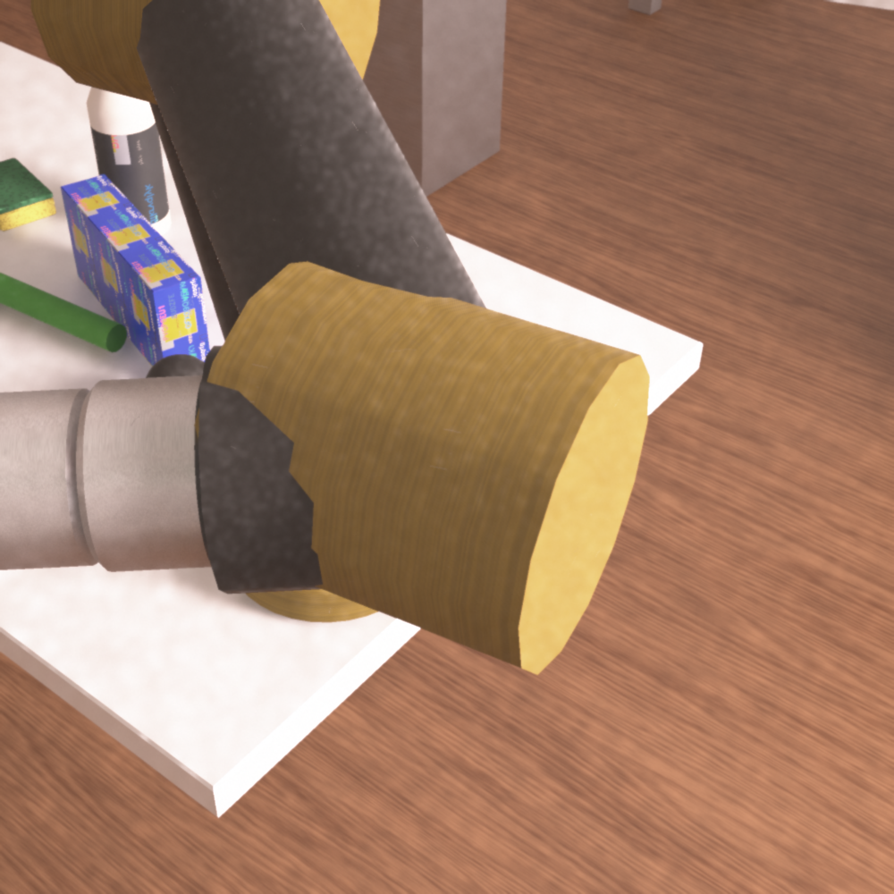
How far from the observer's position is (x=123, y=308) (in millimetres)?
1102

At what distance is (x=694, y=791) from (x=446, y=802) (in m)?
0.315

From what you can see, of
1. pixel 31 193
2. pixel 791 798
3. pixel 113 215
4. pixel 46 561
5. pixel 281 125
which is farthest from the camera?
pixel 791 798

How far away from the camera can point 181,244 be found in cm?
123.6

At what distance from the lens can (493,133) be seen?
289.6 cm

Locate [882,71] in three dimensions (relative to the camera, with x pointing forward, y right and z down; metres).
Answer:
(3.293, 1.081, -0.933)

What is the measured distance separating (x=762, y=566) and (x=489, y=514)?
1675mm

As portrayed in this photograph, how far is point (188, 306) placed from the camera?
1.041 metres

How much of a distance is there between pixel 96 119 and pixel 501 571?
2.955 feet

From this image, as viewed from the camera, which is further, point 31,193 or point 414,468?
point 31,193

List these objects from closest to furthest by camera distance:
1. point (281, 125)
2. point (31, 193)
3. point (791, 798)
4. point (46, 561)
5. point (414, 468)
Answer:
point (414, 468)
point (46, 561)
point (281, 125)
point (31, 193)
point (791, 798)

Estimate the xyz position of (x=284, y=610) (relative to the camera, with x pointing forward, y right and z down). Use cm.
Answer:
(87.9, -10.7, 10.8)

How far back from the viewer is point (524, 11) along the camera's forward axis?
11.608 feet

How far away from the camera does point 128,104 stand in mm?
1156

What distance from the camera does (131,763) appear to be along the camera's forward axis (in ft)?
5.588

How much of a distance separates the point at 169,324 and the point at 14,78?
616mm

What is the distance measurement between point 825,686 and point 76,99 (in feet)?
4.001

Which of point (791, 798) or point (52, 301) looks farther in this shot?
point (791, 798)

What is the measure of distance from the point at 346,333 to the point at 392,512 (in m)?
0.060

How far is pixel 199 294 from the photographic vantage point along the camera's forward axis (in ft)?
3.415

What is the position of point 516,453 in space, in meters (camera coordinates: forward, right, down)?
(0.385, 0.020, 0.002)

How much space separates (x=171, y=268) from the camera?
104.0 cm
